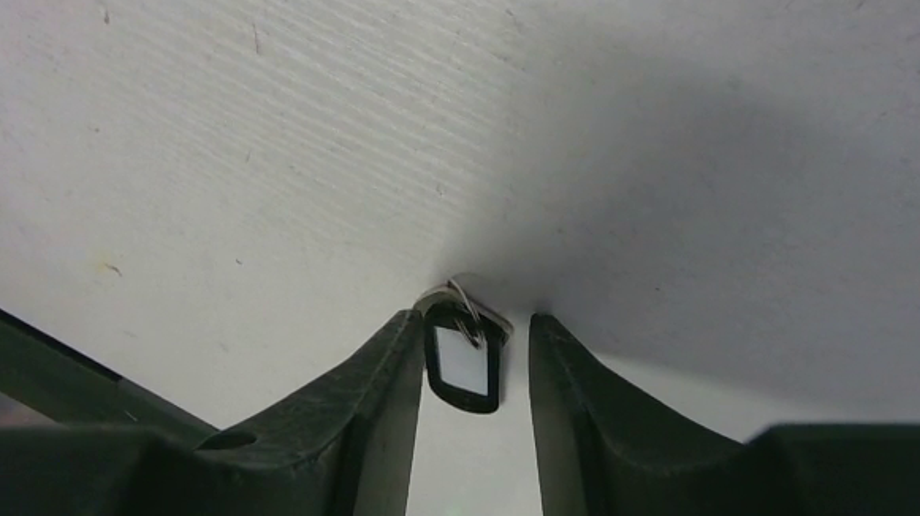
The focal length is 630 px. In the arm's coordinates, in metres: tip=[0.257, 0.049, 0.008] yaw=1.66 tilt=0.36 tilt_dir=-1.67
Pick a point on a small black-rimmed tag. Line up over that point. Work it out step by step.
Small black-rimmed tag: pixel (463, 363)
Going straight down, the gripper lands at: (478, 316)
Offset right in the picture ~ -0.004 m
Offset up in the picture ~ -0.024 m
Picture right, in the arm's axes = (cos(yaw), sin(yaw)) = (cos(1.66), sin(1.66)) = (-0.089, 0.996)
Picture up, in the arm's axes = (-sin(yaw), cos(yaw)) = (-0.996, -0.089)
Move = offset right * picture right + offset up * picture up = -0.004 * (-0.089, 0.996) + (-0.024) * (-0.996, -0.089) = (0.024, -0.002) m
New position = tip + move = (0.257, 0.049) + (0.024, -0.002) = (0.281, 0.047) m
Distance to move = sqrt(0.024**2 + (-0.002)**2) = 0.024 m
Already lined up (within 0.02 m)? 0.024 >= 0.02, so no
